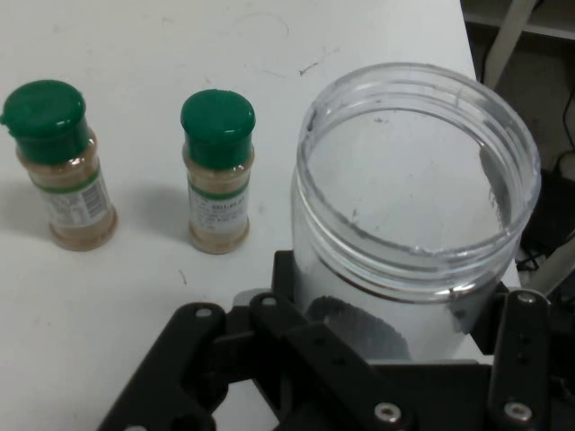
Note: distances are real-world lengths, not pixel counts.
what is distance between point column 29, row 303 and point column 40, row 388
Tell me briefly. Approximately 5.0 cm.
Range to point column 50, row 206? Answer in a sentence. It's roughly 29.2 cm from the lens.
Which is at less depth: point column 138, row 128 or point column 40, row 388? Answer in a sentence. Point column 40, row 388 is nearer the lens.
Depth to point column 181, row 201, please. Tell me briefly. About 35.3 cm.
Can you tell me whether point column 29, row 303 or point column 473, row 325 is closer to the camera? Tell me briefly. Point column 473, row 325.
